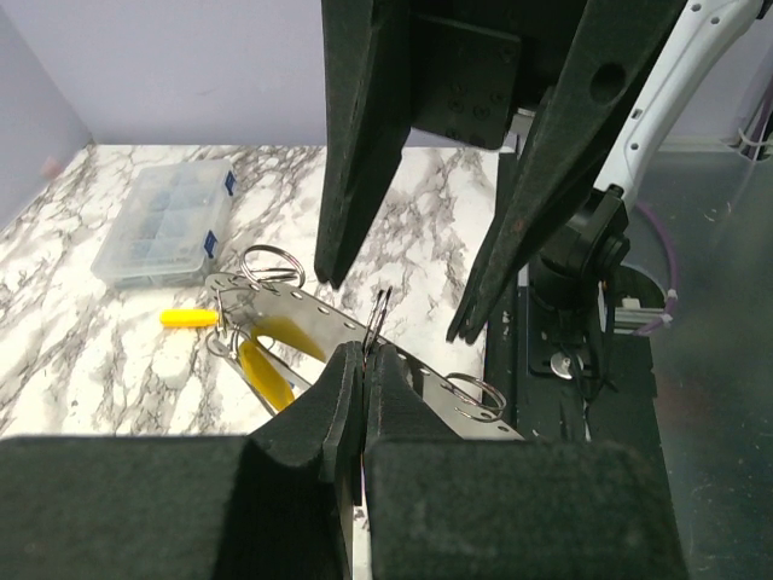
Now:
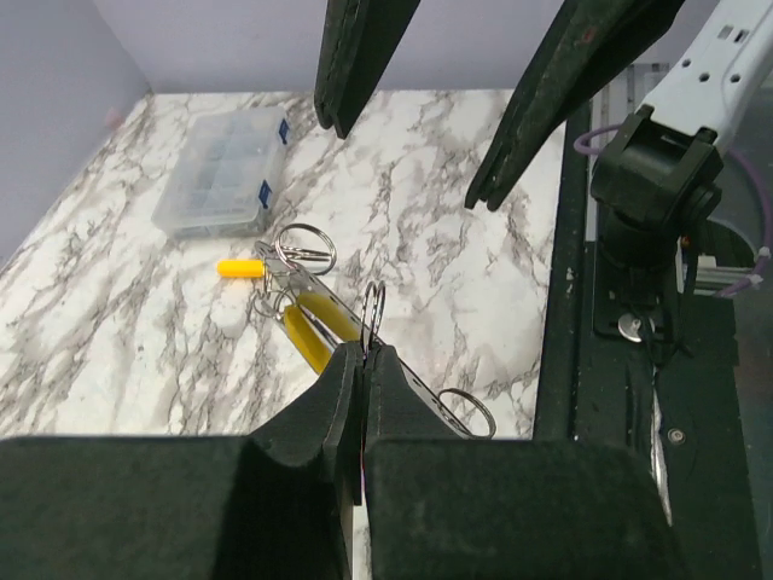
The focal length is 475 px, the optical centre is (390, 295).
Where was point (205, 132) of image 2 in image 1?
[150, 183]
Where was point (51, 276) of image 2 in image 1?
out of view
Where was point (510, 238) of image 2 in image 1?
[449, 284]
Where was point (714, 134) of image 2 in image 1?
[621, 190]
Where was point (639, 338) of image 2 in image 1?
[570, 375]
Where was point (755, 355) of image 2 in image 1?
[670, 387]
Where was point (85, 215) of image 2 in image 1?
[16, 265]
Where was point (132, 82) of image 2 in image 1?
[72, 132]
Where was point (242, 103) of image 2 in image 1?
[188, 155]
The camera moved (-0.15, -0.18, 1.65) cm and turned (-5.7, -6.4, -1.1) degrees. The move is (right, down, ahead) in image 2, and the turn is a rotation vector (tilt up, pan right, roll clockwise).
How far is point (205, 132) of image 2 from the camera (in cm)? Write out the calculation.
In image 1: (150, 183)
Lens distortion: small
Corrected for the turn = (150, 183) rotated by (5.7, 6.4, 1.1) degrees = (210, 134)
Disparity in x = 210 - 205 = 5 px, too small to triangulate
Depth by eye ≈ 65.4 cm
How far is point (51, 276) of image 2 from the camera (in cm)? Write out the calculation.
In image 1: out of view, so can't triangulate
Depth by eye ≈ 61.2 cm
